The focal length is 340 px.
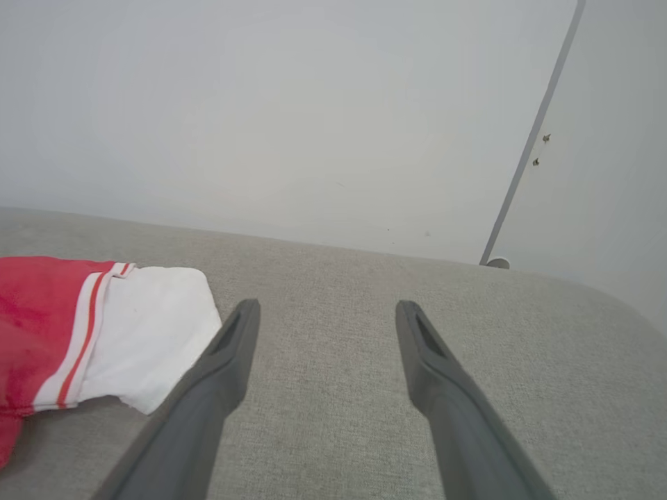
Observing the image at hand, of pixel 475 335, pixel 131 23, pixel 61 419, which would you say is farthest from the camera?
pixel 131 23

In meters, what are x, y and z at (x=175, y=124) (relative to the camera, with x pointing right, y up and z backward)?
(-0.229, 0.182, -0.490)

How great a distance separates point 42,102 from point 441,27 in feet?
1.86

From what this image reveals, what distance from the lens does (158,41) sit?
1.428 feet

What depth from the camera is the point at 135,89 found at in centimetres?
46.7

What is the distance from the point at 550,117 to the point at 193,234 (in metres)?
0.54

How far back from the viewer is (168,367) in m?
0.21

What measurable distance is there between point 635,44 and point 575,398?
0.51 m

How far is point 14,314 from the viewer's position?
0.21 meters

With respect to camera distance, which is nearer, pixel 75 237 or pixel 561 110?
pixel 75 237

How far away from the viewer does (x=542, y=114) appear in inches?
19.76

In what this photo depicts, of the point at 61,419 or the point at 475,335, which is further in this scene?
the point at 475,335

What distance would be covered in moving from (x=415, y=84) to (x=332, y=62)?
0.11 metres

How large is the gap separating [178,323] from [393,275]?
21.3 cm

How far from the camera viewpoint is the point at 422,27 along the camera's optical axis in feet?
1.40

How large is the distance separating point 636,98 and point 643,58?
0.182 feet

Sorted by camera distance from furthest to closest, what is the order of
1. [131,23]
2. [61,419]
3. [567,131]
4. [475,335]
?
[567,131], [131,23], [475,335], [61,419]

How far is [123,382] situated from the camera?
193 mm

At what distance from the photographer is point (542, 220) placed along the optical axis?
61.2cm

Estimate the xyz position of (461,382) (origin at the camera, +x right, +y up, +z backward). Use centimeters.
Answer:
(2.8, -2.9, -7.5)

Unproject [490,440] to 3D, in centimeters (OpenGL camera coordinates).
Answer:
(2.9, -3.5, -6.4)

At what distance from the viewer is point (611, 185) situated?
1.890ft

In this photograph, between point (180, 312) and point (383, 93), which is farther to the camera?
point (383, 93)
